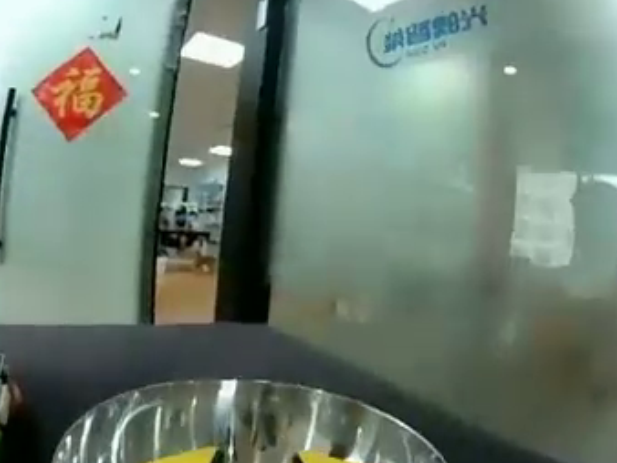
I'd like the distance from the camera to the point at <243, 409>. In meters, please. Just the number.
0.240
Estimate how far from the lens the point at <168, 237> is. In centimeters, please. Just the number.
165.2
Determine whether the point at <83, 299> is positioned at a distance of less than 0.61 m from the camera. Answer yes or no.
no
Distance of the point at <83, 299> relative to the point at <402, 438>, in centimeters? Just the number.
166.3
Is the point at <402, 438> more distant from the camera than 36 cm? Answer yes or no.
no
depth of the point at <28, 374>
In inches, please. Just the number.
13.8
